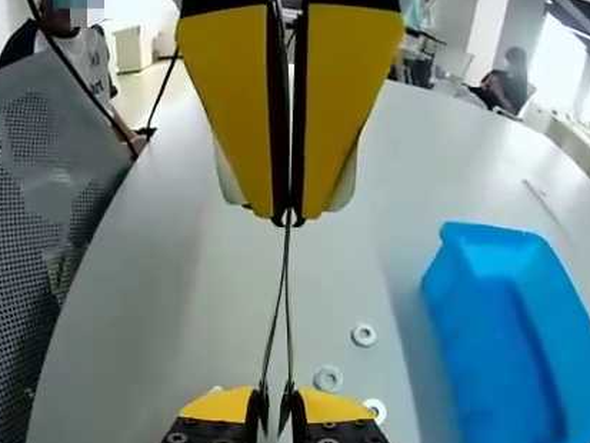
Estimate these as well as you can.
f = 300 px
Of the two, point [129, 349] and point [123, 90], which one is farther back?
(A) point [123, 90] (B) point [129, 349]
A
whether point [446, 30] is farther from the viewer than the blue container at [455, 335]
(A) No (B) Yes
B
At what distance from the camera does the table at [163, 306] appear?
(A) 35.7 centimetres (B) 75.8 centimetres (C) 16.8 centimetres
C
